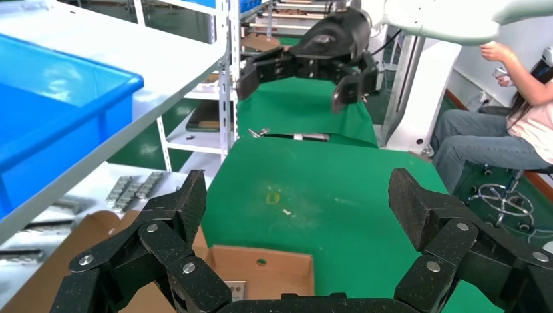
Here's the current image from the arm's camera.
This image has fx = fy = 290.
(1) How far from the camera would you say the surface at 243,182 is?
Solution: Its depth is about 0.72 m.
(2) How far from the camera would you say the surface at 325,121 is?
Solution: Its depth is about 1.34 m.
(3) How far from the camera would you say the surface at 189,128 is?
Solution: Its depth is about 1.87 m.
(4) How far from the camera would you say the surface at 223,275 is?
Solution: Its depth is about 0.51 m.
